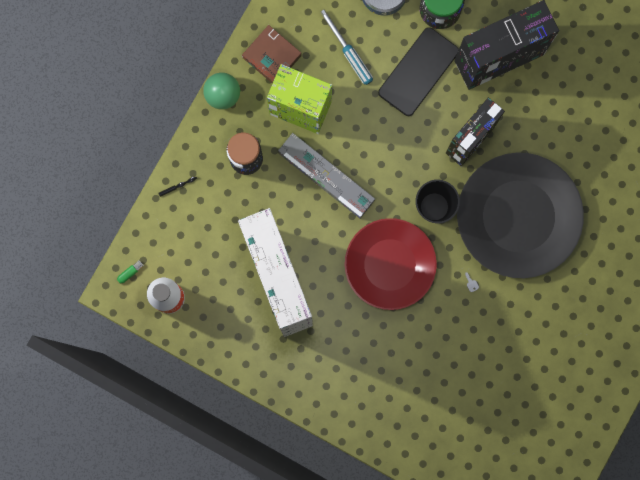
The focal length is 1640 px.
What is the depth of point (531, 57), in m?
2.960
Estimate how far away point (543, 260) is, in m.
2.951
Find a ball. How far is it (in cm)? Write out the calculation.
Pixel: (221, 91)
Edge pixels: (203, 91), (239, 91)
Span in the image = 239 - 203 = 36 px
Actual span: about 6.4 cm
Distance from the camera = focal length * actual span / span in the image = 1640 * 6.4 / 36 = 291.6 cm
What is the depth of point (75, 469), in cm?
366.1
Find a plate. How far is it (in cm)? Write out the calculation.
Pixel: (520, 215)
Edge pixels: (457, 215), (583, 215)
Span in the image = 583 - 457 = 126 px
Actual span: about 22.6 cm
Distance from the camera = focal length * actual span / span in the image = 1640 * 22.6 / 126 = 294.2 cm
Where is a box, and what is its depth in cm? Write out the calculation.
Pixel: (270, 53)
Edge pixels: (258, 71), (285, 39)
Span in the image = sqrt((285 - 258)^2 + (71 - 39)^2) = 42 px
Actual span: about 7.7 cm
Distance from the camera = focal length * actual span / span in the image = 1640 * 7.7 / 42 = 300.7 cm
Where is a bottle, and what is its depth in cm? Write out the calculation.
Pixel: (165, 295)
Edge pixels: (154, 307), (177, 284)
Span in the image = sqrt((177 - 154)^2 + (307 - 284)^2) = 33 px
Actual span: about 5.7 cm
Distance from the camera = focal length * actual span / span in the image = 1640 * 5.7 / 33 = 283.3 cm
